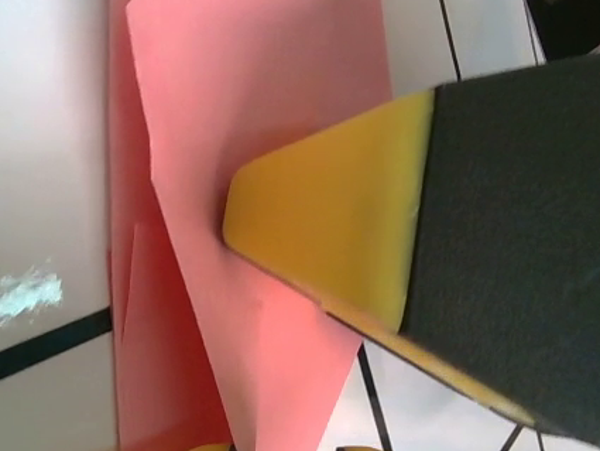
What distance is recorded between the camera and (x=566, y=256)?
0.256 feet

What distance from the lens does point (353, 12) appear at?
0.159m

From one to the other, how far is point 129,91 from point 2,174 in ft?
0.092

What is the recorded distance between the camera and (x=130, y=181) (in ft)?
0.317

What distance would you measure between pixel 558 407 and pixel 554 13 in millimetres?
105

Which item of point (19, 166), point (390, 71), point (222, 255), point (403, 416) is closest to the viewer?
point (19, 166)

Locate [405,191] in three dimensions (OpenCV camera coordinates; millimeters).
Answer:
(15, -5, 80)

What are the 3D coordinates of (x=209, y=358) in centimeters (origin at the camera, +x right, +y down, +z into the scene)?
(-1.7, 2.5, 10.3)

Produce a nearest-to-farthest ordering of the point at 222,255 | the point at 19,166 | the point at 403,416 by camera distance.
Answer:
the point at 19,166 < the point at 222,255 < the point at 403,416

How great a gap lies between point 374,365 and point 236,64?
0.081m

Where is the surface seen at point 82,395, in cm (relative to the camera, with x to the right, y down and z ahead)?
(-3.4, 2.6, 8.4)

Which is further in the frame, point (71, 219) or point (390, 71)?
point (390, 71)

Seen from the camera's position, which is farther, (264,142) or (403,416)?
(403,416)

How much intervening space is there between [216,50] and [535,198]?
7.0 centimetres

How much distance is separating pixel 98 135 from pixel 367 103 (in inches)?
3.38

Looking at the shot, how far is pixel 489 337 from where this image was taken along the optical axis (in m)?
0.077

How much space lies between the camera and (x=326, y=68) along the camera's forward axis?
5.74 inches

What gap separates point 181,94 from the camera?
0.107 metres

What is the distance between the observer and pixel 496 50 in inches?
9.66

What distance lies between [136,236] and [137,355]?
0.020m

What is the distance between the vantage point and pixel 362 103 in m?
0.157

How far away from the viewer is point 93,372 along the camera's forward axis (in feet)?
0.283

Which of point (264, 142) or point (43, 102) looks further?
point (264, 142)
